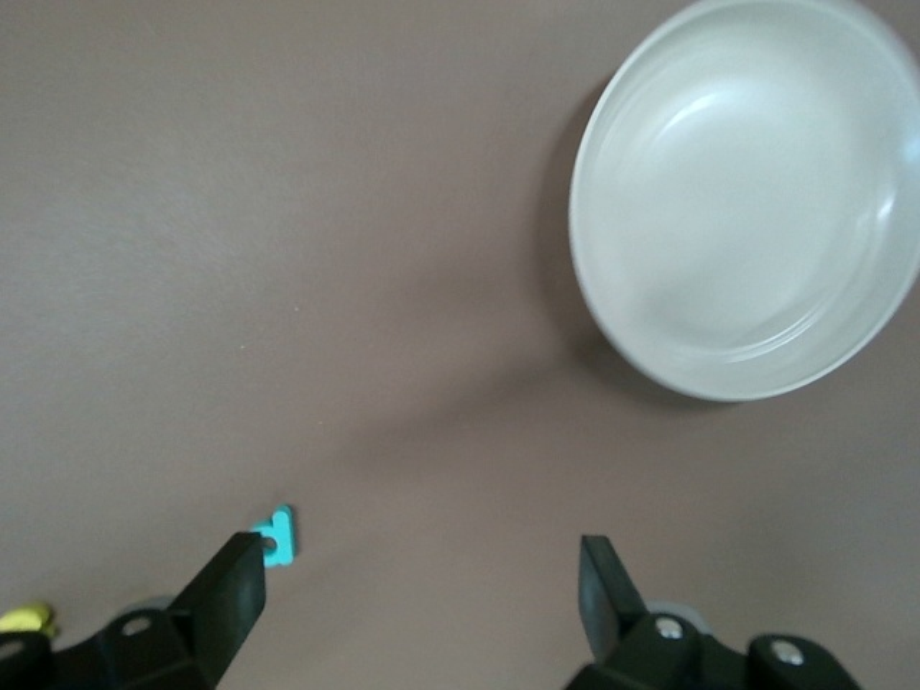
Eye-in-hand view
With respect to the gripper tips, the lateral displacement of the beige plate at (746, 193) is 16.1 cm to the right.
In the gripper's frame, the beige plate at (746, 193) sits relative to its pointing line, up or down, at 12.5 cm up.
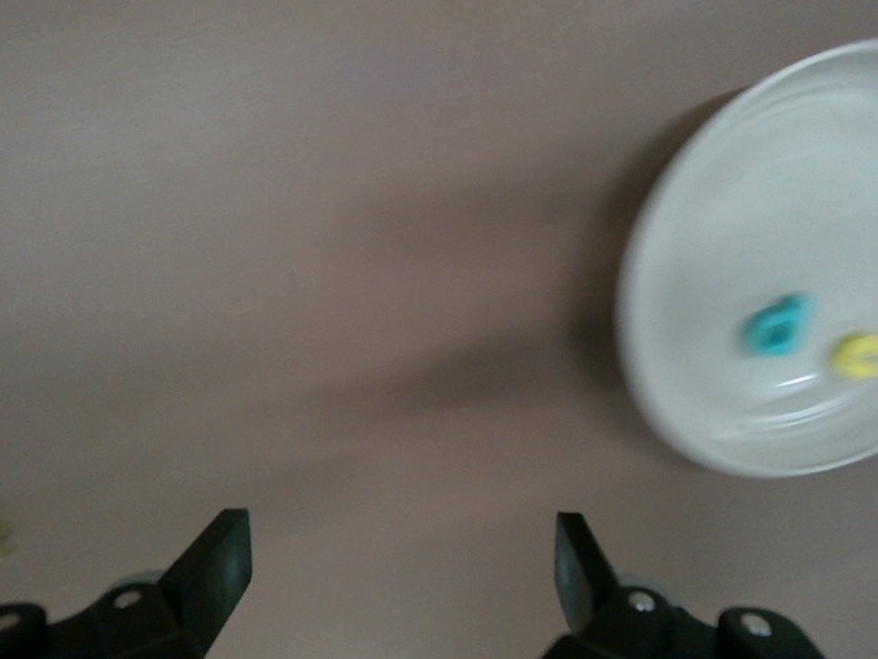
With respect to the gripper tips, the lateral displacement of the teal letter is 17.9 cm to the right.
In the gripper's frame, the beige plate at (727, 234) sits relative to its pointing line, up or down, at 9.5 cm up.
